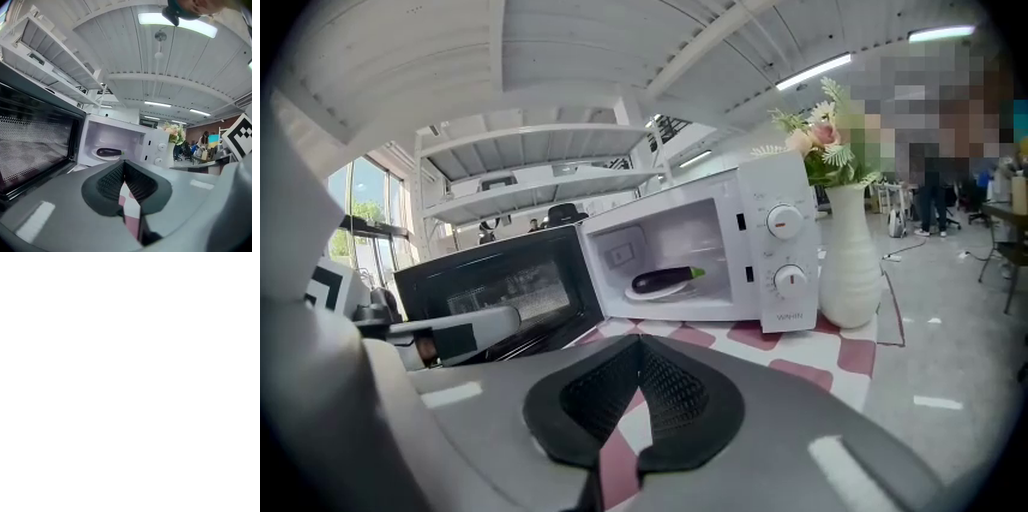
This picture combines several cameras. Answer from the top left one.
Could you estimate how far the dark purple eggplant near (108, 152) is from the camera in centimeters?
36 centimeters
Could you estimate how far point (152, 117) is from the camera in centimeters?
477 centimeters
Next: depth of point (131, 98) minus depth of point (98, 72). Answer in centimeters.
226 centimeters
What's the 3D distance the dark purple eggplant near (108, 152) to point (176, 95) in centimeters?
351 centimeters
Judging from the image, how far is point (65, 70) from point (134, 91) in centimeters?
289 centimeters
